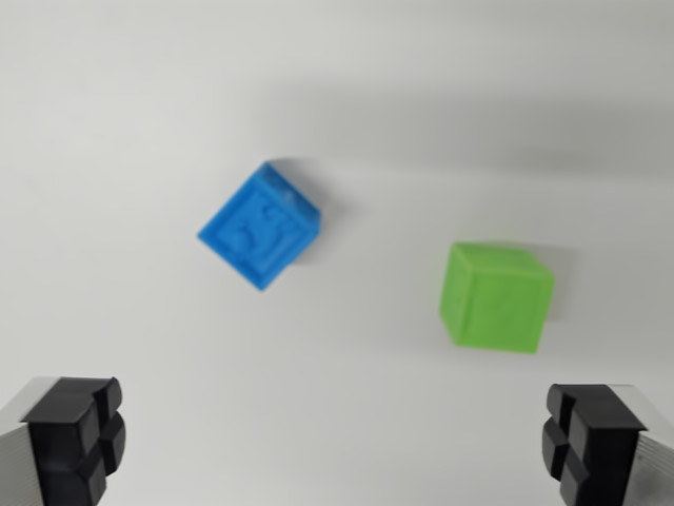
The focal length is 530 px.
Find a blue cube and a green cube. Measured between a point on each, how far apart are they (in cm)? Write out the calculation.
Blue cube: at (268, 224), depth ≈ 32.8 cm
Green cube: at (497, 292), depth ≈ 33.7 cm
Offset in the image plane ≈ 15.0 cm
Depth offset = 33.7 − 32.8 = 0.9 cm
Straight-line distance = √(offset in the image plane² + depth offset²) = √(15.0² + 0.9²) = 15.0 cm
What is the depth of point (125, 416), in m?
0.418
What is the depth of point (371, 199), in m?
0.372
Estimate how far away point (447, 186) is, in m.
0.370
